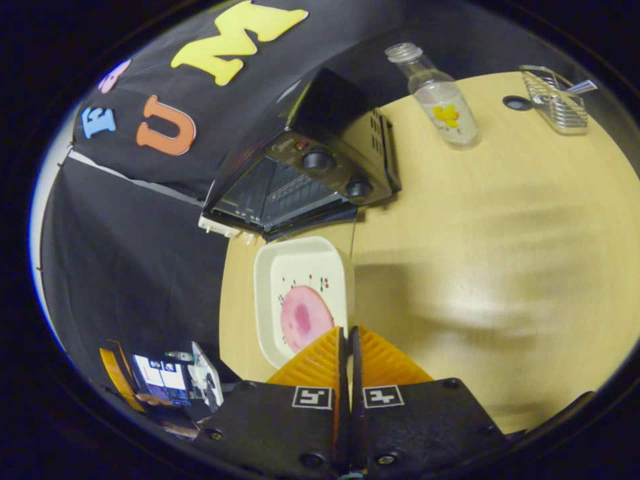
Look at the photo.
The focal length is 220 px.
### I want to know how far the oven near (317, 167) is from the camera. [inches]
8.4 in.

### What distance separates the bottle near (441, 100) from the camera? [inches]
6.5 in.

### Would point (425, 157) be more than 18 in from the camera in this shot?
Nope.

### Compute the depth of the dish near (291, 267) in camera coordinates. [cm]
20.6 cm.

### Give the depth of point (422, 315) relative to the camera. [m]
0.225 m.

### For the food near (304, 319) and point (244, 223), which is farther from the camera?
Point (244, 223).

